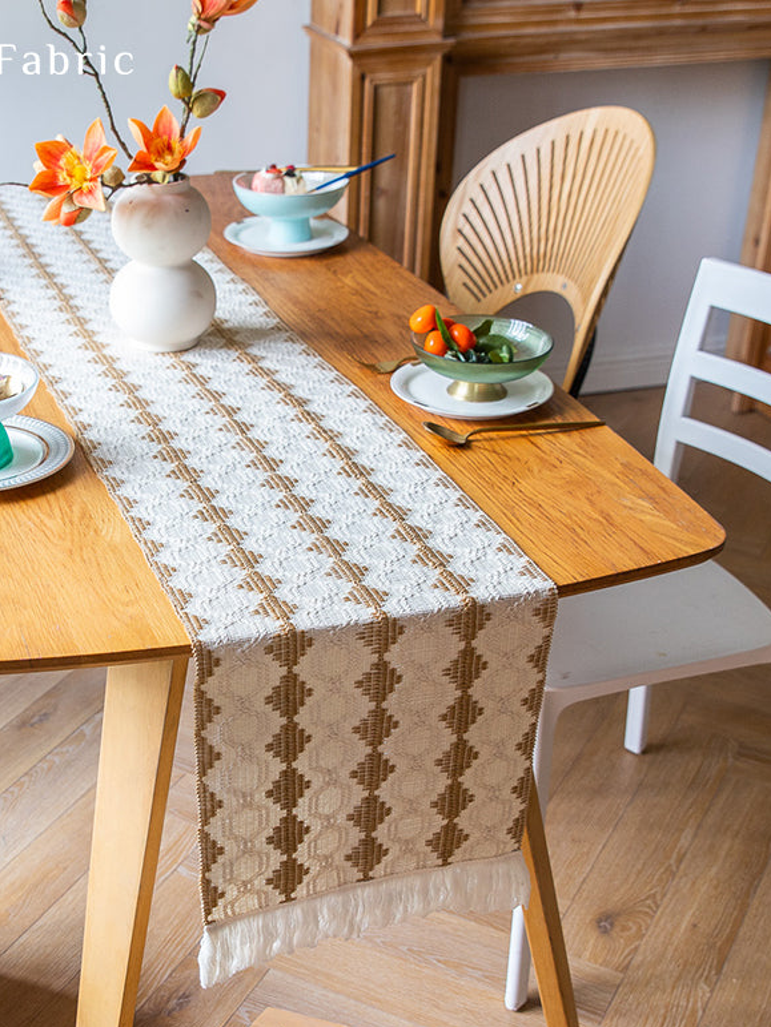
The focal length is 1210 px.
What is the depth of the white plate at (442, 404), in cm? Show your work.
Edges: (389, 385), (553, 394)
True size ≈ 18.6 cm
Size in the image = sqrt((553 - 389)^2 + (394 - 385)^2) = 164 px
Distance = focal length * true size / size in the image = 1210 * 18.6 / 164 = 137.2 cm
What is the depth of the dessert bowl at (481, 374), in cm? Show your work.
Edges: (412, 343), (553, 343)
True size ≈ 15.6 cm
Size in the image = 553 - 412 = 141 px
Distance = focal length * true size / size in the image = 1210 * 15.6 / 141 = 133.9 cm
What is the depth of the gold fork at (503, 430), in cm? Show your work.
Edges: (424, 427), (604, 425)
True size ≈ 19.5 cm
Size in the image = sqrt((604 - 424)^2 + (427 - 425)^2) = 180 px
Distance = focal length * true size / size in the image = 1210 * 19.5 / 180 = 131.1 cm
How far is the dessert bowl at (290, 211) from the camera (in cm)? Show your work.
Edges: (233, 187), (348, 184)
True size ≈ 17.0 cm
Size in the image = sqrt((348 - 233)^2 + (187 - 184)^2) = 115 px
Distance = focal length * true size / size in the image = 1210 * 17.0 / 115 = 178.9 cm
